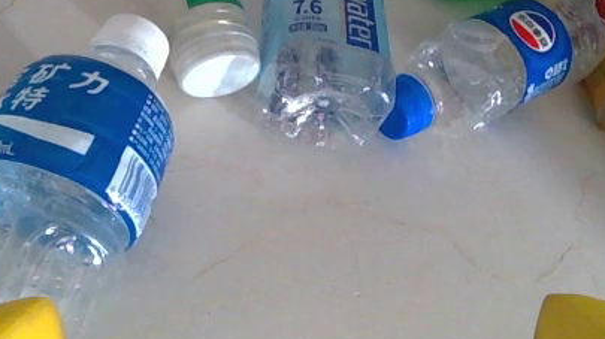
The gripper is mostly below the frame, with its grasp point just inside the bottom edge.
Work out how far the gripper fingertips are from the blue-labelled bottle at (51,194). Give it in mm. About 109 millimeters from the blue-labelled bottle at (51,194).
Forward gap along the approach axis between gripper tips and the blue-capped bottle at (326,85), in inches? Around 6.2 inches forward.
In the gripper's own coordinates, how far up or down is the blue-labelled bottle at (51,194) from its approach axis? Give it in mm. Move the gripper 27 millimeters down.
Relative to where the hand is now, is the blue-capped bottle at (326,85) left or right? My answer: right.
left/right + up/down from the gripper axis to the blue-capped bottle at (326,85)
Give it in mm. It's 13 millimeters right and 27 millimeters down.
